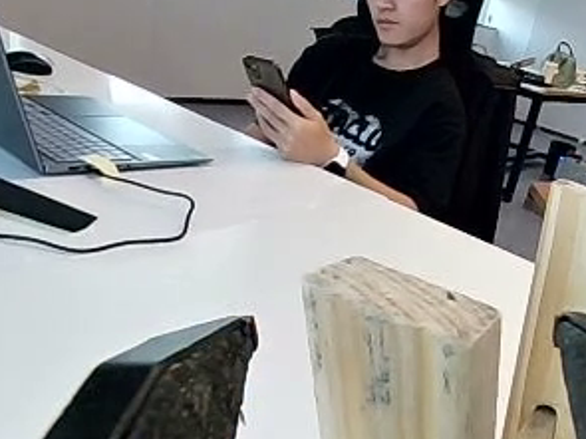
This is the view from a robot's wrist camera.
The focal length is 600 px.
whether the surface at (x=120, y=106) is farther from the viewer than the surface at (x=229, y=183)
(yes/no) Yes.
How far does the surface at (x=400, y=211) lie from the point of view of this shot? Report lengths in cm. Depth: 89.4 centimeters.
how far away is the surface at (x=479, y=384) from the camera in this shot
Report lengths in cm. Estimated at 12.3 centimeters.
the depth at the surface at (x=318, y=275)? Report lengths in cm. Maybe 14.0 centimeters.
Looking at this photo, what's the depth of the surface at (x=573, y=211)? Report lengths in cm. It's 22.1 centimeters away.
depth of the surface at (x=441, y=128)
Report lengths in cm. Close to 105.0 centimeters.
How much is the distance from the surface at (x=441, y=128) to the surface at (x=318, y=275)? Report lengths in cm. 96.1 centimeters
